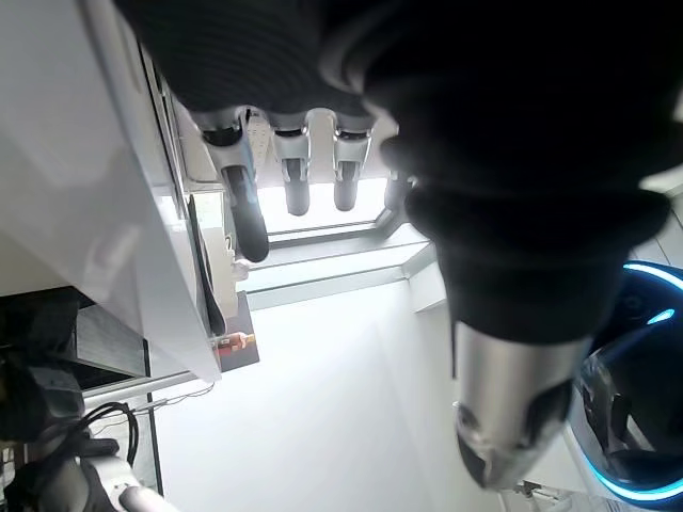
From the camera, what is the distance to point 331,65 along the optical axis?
0.198 feet

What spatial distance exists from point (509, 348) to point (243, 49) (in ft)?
0.248

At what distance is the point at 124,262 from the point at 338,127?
10.6cm

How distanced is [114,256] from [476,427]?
0.142 meters

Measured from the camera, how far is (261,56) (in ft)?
0.210

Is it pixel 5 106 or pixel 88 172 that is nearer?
pixel 5 106

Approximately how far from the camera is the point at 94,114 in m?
0.071

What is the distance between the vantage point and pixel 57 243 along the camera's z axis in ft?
0.386

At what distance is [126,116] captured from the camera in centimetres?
7.7

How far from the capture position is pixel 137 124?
9.9 centimetres

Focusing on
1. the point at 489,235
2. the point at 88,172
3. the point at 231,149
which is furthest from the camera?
the point at 231,149

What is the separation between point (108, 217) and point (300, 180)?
0.092 m

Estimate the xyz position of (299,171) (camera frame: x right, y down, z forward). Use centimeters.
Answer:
(-2.4, -5.3, 17.1)

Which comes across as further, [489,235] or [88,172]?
[88,172]

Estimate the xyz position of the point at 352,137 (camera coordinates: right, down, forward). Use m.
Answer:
(0.002, -0.058, 0.142)

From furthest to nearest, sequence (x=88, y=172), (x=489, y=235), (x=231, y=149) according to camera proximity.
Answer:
1. (x=231, y=149)
2. (x=88, y=172)
3. (x=489, y=235)

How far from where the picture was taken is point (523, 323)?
0.059m

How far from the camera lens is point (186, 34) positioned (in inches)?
2.39

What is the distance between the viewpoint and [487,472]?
0.086 meters

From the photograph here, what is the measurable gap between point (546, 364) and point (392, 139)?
0.053 meters

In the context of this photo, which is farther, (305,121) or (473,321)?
(305,121)

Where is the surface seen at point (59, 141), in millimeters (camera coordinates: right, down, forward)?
(-65, -30, 76)
